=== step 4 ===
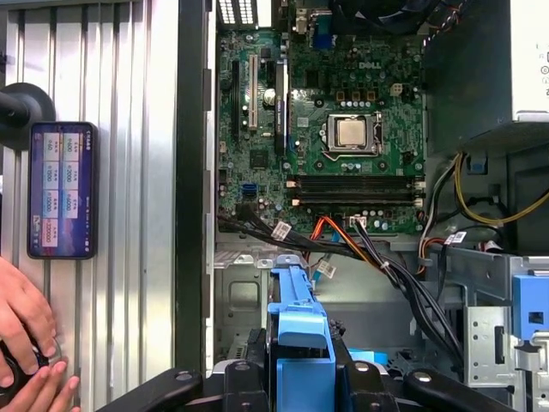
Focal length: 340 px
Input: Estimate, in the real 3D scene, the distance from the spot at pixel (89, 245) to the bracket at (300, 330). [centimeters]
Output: 37.3
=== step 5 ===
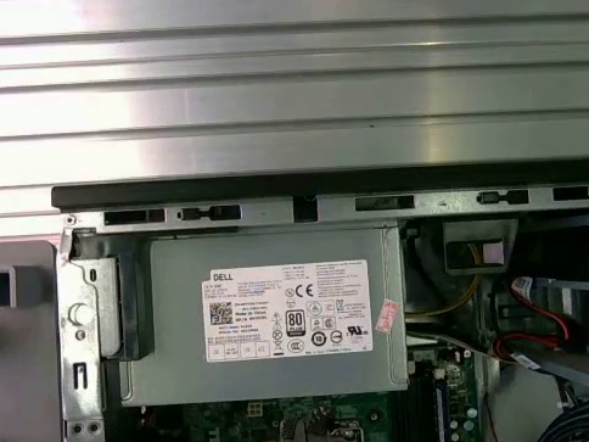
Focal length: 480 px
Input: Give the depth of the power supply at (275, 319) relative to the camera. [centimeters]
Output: 22.1
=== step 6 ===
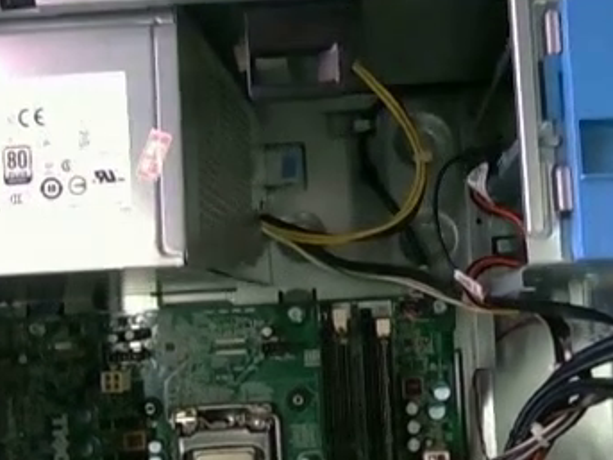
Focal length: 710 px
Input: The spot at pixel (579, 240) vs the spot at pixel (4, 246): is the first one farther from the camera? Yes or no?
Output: no
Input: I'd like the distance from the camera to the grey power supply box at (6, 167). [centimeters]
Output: 23.6
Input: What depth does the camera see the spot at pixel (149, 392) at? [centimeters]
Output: 36.5
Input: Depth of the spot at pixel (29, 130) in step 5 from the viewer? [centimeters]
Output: 37.7
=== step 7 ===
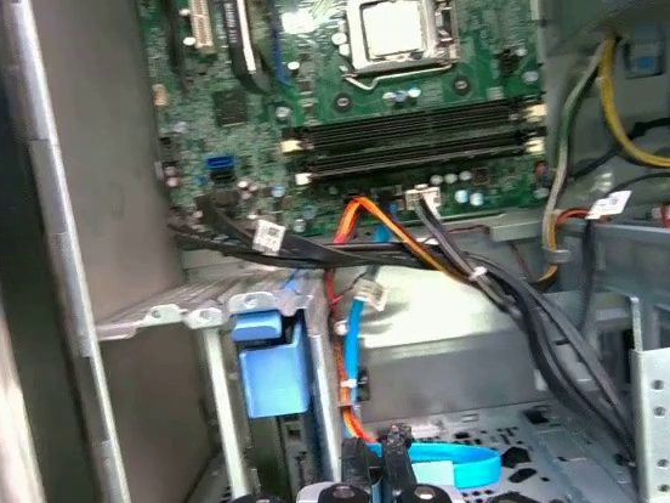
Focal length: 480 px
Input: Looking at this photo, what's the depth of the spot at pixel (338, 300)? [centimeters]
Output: 27.5
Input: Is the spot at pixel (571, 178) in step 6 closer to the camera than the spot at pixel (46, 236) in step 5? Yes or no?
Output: yes
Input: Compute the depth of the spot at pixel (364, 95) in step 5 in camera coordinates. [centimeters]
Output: 40.0
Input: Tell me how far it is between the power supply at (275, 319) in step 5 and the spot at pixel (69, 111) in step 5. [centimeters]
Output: 26.8
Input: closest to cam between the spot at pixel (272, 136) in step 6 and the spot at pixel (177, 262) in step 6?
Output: spot at pixel (177, 262) in step 6
